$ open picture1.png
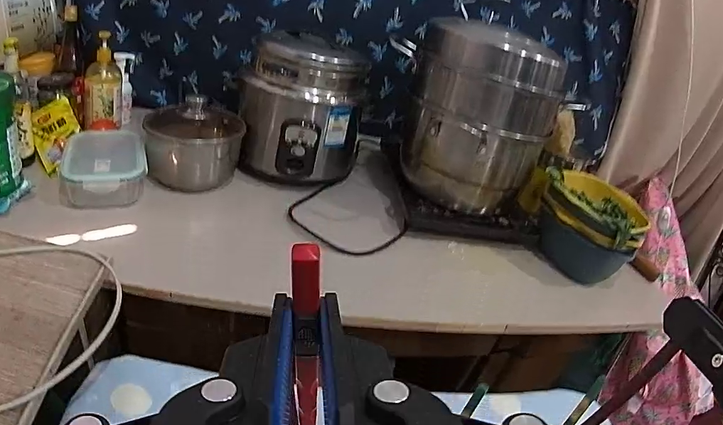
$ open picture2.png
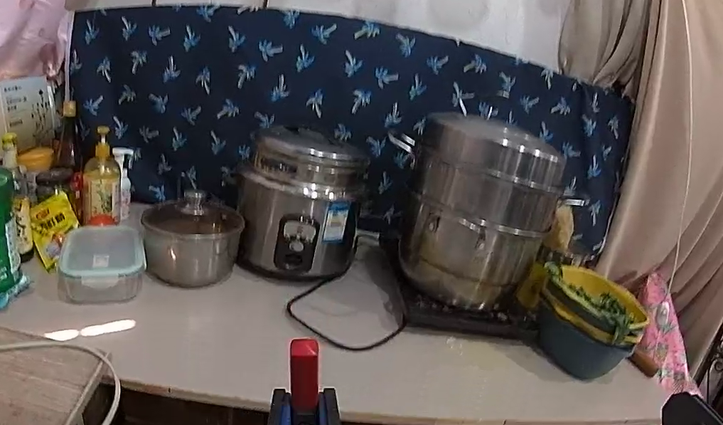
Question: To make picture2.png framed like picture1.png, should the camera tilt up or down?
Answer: down

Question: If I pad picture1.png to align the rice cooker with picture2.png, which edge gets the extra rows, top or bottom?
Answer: top

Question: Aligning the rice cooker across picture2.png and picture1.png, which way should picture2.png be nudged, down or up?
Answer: up

